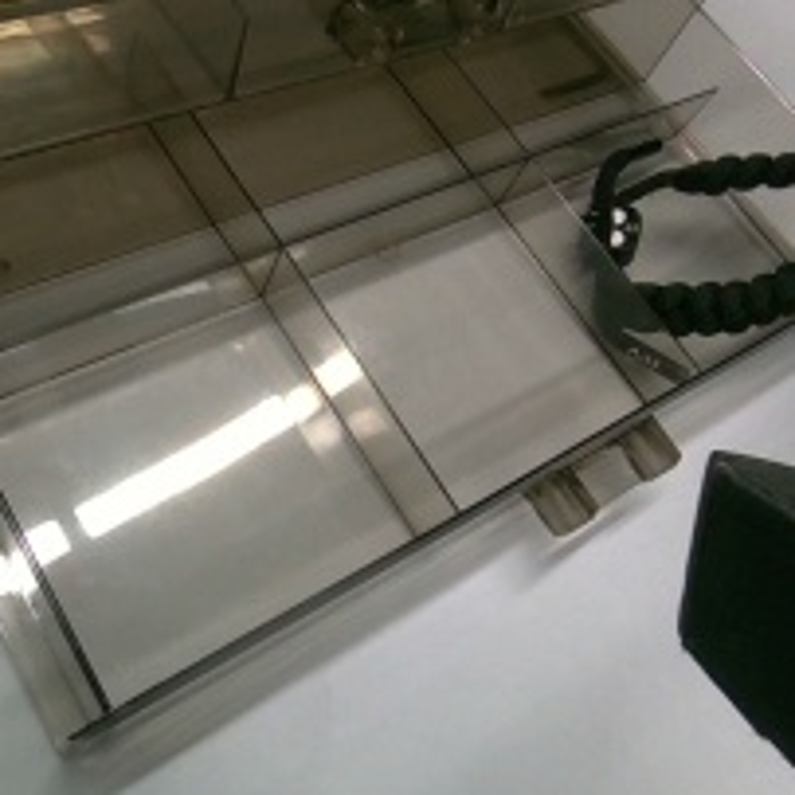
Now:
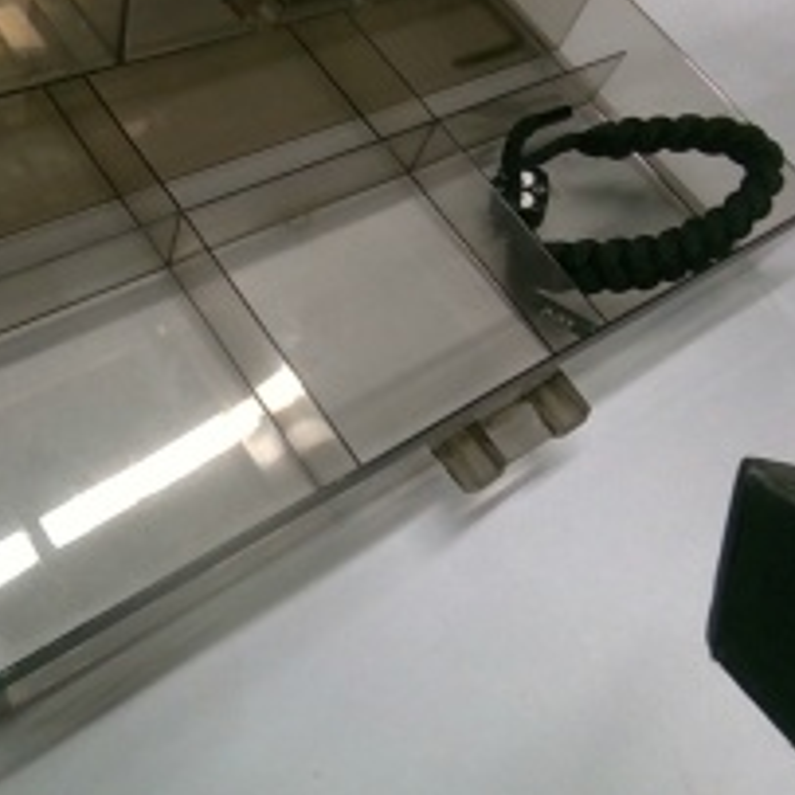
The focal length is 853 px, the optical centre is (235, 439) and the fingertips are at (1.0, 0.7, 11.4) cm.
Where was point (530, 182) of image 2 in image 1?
[621, 220]
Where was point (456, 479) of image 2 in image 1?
[546, 522]
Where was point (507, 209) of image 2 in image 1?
[596, 247]
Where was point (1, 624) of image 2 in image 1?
[116, 660]
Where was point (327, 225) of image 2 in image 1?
[415, 257]
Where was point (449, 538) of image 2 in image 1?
[534, 577]
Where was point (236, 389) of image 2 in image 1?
[327, 421]
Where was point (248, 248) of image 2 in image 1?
[339, 279]
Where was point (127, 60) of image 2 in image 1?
[236, 96]
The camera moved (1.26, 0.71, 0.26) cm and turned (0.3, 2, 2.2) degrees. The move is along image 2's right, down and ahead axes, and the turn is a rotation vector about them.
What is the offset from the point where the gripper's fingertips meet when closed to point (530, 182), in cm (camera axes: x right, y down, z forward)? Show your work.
In image 1: (621, 220)
Lens distortion: small
With the camera's turn undone = (621, 220) rotated by (-0.3, -2, -2.2) degrees = (577, 214)
Shift in x = 577 - 530 = 47 px
Pixels from centre = 577 - 235 = 342 px
Depth = (focal length * move right - pixels from centre * move ahead) / shift = (853 * 1.26 - 342 * 0.26) / 47 = (1074.78 - 88.92) / 47 = 985.86 / 47 = 21.0 cm
Right of the camera = (x - centre x) * depth / focal length = (530 - 235) * 21.0 / 853 = 7.3 cm
Down from the camera = (y - centre y) * depth / focal length = (182 - 439) * 21.0 / 853 = -6.3 cm
Offset = (right, down, depth) - fingertips = (7.3, -6.3, 21.0) - (1.0, 0.7, 11.4) = (6.3, -7.0, 9.6) cm
If I closed now, would that point be between the fingertips? no
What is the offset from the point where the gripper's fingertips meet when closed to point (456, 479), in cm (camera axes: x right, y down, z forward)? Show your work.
In image 1: (546, 522)
Lens distortion: small
With the camera's turn undone = (546, 522) rotated by (-0.3, -2, -2.2) degrees = (516, 514)
Shift in x = 516 - 456 = 60 px
Pixels from centre = 516 - 235 = 281 px
Depth = (focal length * move right - pixels from centre * move ahead) / shift = (853 * 1.26 - 281 * 0.26) / 60 = (1074.78 - 73.06) / 60 = 1001.72 / 60 = 16.7 cm
Right of the camera = (x - centre x) * depth / focal length = (456 - 235) * 16.7 / 853 = 4.3 cm
Down from the camera = (y - centre y) * depth / focal length = (479 - 439) * 16.7 / 853 = 0.8 cm
Offset = (right, down, depth) - fingertips = (4.3, 0.8, 16.7) - (1.0, 0.7, 11.4) = (3.3, 0.1, 5.3) cm
If I closed now, would that point be between the fingertips? no
